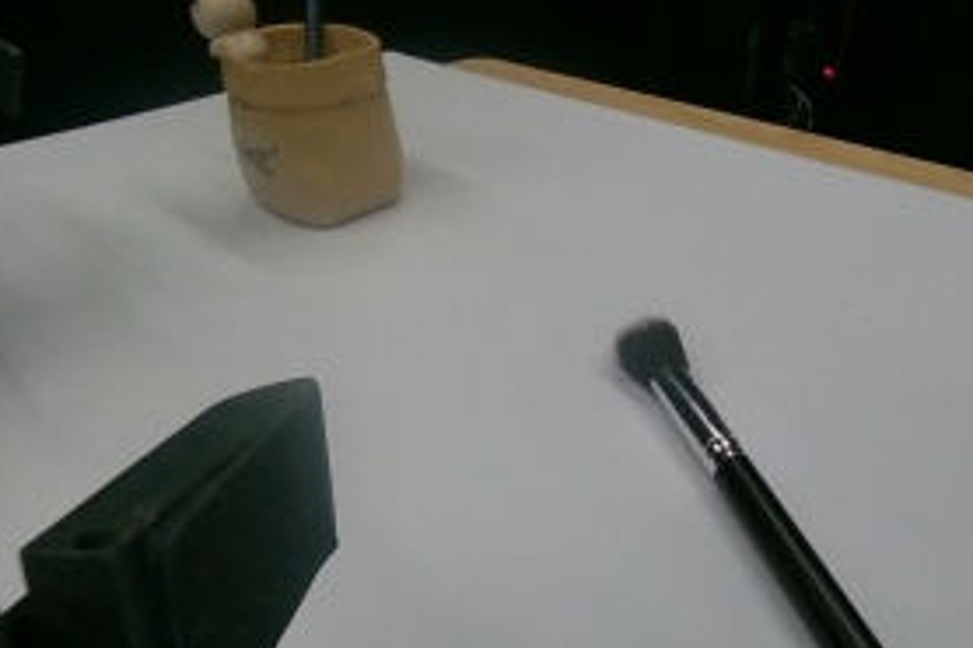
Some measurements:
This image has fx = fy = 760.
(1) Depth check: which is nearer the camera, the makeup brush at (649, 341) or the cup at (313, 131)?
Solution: The makeup brush.
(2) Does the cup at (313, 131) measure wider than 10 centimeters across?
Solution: No.
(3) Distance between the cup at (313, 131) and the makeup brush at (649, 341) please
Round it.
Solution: 19 centimeters.
